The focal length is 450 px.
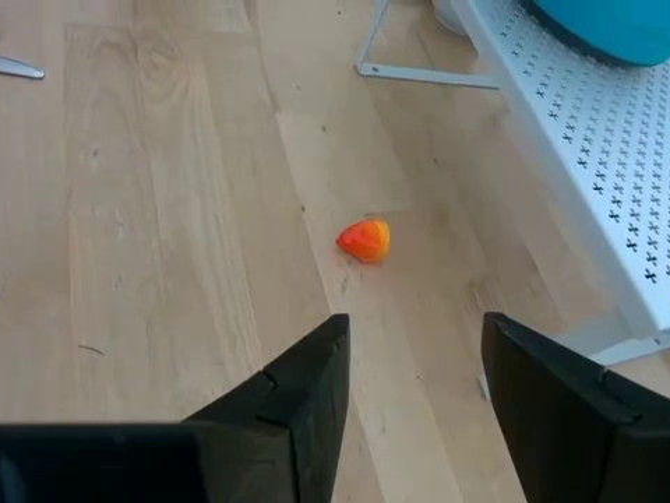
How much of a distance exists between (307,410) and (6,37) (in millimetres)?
373

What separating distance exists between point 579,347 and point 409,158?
8.56 inches

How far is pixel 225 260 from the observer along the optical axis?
0.284 m

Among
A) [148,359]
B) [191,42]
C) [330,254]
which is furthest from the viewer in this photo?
[191,42]

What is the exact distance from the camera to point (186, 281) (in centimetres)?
26.9

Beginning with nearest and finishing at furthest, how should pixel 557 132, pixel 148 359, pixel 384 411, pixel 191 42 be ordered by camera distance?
pixel 557 132
pixel 148 359
pixel 384 411
pixel 191 42

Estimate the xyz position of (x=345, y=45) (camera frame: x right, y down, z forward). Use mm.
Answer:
(11, -198, 433)

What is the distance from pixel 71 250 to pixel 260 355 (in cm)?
11.9

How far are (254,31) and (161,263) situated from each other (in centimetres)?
24.2

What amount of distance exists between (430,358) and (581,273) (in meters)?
0.181

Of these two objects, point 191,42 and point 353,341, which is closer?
point 353,341

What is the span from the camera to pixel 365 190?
347mm

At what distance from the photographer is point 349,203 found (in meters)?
0.336

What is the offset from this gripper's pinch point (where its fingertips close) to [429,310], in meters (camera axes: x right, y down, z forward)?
(0.047, 0.022, 0.201)

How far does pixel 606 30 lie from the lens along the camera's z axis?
0.816 ft

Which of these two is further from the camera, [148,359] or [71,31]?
[71,31]

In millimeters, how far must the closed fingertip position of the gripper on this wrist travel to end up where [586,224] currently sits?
140

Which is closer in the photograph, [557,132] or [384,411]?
[557,132]

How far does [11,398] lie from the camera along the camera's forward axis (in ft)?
0.713

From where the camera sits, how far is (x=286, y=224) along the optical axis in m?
0.310

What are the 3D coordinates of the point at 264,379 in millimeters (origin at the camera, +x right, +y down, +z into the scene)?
(-11, 20, 71)

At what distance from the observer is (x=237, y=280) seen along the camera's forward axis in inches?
10.99

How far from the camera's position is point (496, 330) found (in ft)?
0.304

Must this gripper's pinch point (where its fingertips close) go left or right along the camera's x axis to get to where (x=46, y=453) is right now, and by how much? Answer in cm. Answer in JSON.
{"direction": "left", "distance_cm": 4.2}

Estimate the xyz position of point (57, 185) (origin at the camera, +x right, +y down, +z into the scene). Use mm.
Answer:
(-162, -39, 276)

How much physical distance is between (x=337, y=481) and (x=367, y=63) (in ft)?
1.166

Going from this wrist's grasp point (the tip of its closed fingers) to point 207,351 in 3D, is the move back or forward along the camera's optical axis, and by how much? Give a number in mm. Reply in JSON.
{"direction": "forward", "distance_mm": 145}
